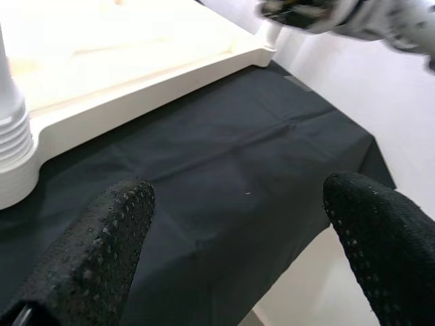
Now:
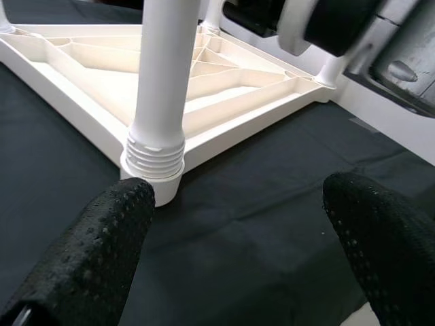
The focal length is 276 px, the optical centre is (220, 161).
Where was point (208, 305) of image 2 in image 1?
hidden
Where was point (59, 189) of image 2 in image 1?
out of view
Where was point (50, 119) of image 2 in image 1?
out of view
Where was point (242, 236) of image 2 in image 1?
hidden
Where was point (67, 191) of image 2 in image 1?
out of view
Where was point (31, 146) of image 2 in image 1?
out of view
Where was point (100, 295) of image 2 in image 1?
on the gripper
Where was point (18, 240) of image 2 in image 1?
out of view
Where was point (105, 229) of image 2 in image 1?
on the gripper
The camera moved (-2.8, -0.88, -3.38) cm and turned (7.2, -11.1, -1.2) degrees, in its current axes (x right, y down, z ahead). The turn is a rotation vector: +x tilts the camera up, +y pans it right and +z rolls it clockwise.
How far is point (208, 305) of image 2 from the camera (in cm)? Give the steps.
Match in image 1: hidden, so can't triangulate
Depth by eye: about 17.2 cm
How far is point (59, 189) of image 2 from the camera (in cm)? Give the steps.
Match in image 1: out of view, so can't triangulate
Depth by eye: about 21.0 cm
